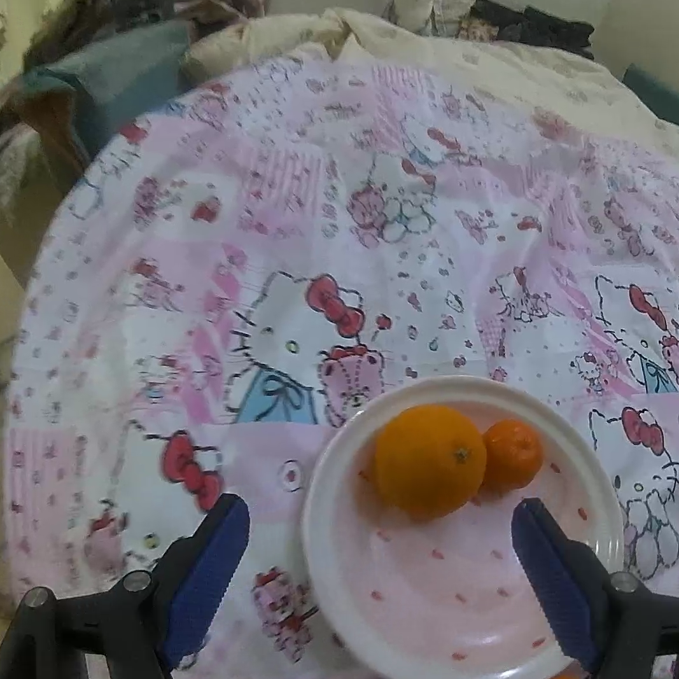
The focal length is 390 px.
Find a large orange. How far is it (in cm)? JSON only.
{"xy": [431, 452], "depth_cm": 19.8}
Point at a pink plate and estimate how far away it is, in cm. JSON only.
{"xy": [434, 605], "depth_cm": 20.1}
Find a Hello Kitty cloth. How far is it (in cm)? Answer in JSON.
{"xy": [304, 237], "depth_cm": 32.3}
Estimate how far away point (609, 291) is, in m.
0.340
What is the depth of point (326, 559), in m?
0.190
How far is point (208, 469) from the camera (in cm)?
20.8
